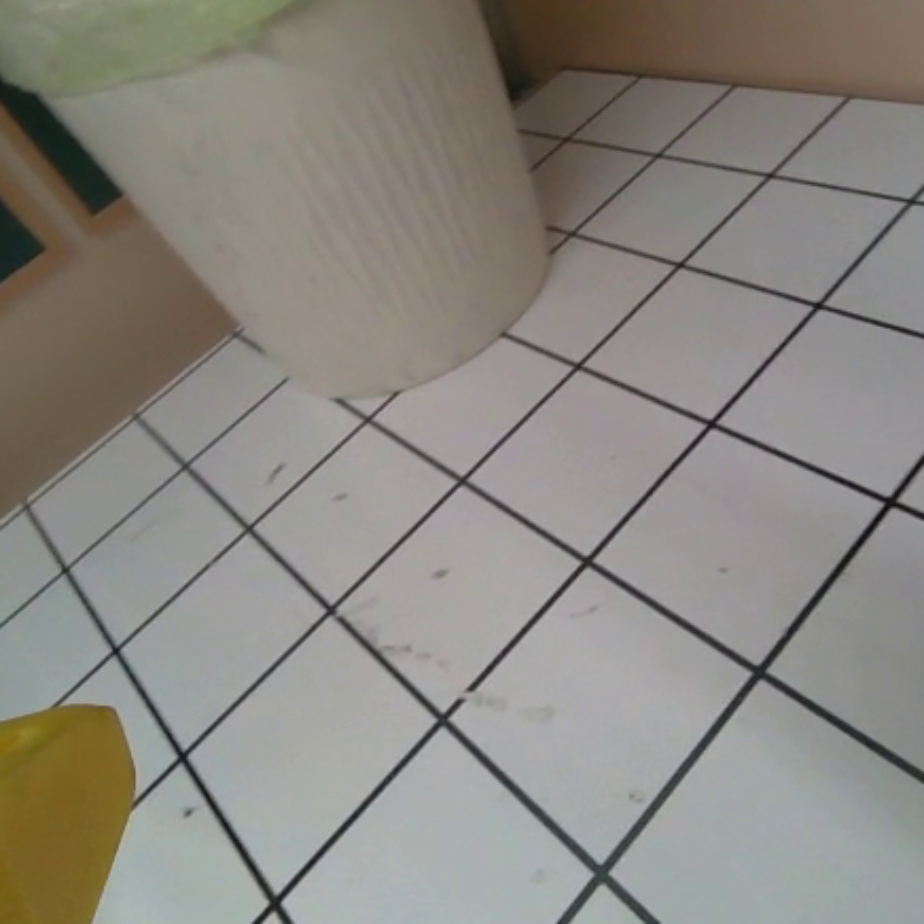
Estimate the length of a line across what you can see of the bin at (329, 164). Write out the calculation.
Actual size ≈ 21.5 cm
Edge pixels: (186, 261), (509, 106)
Size in pixels = √((509 − 186)² + (261 − 106)²) = 358 px
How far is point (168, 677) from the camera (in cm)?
45.3
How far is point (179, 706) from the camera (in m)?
0.437
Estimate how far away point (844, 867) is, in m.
0.286
